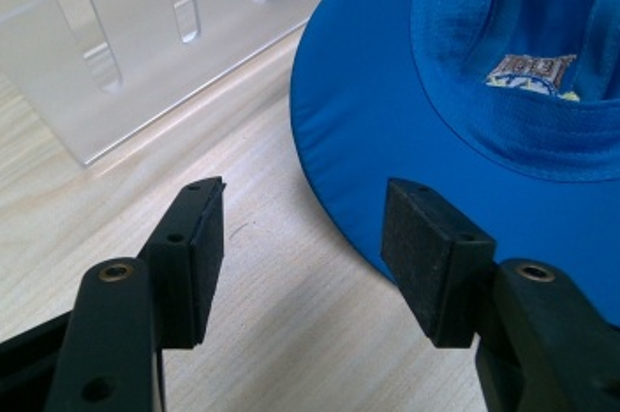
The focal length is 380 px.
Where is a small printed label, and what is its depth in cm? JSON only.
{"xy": [532, 73], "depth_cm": 16.3}
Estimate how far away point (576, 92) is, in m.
0.157
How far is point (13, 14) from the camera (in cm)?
11.1
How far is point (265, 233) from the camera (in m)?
0.150
